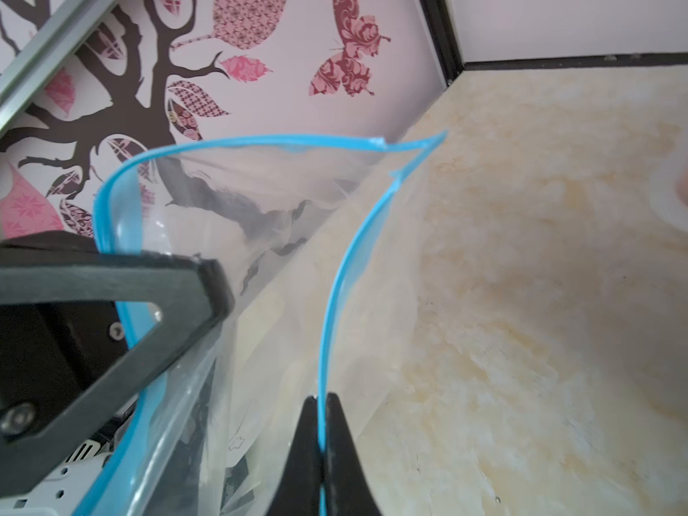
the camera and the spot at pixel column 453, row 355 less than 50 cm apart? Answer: yes
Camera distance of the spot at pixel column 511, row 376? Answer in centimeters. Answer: It's 29.2 cm away.
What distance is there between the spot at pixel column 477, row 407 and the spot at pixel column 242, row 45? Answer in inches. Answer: About 21.8 in apart.
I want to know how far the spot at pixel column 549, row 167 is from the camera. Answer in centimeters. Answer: Close to 38.1 cm.
